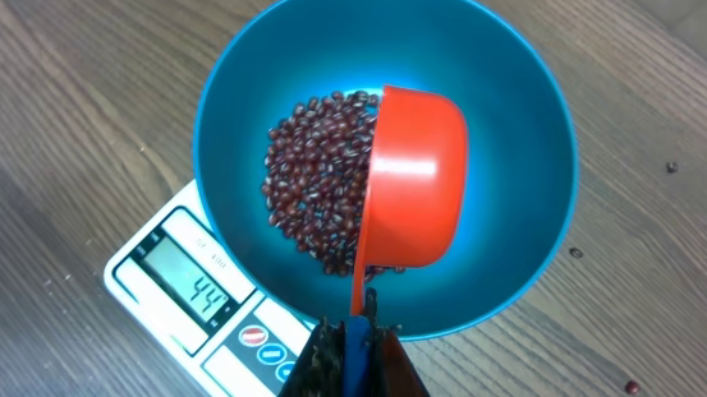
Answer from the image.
Where would the display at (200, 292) be in the camera's coordinate system (x right, y down, z forward)? Give x, y, z in centimetres. (-9.4, 5.5, 23.4)
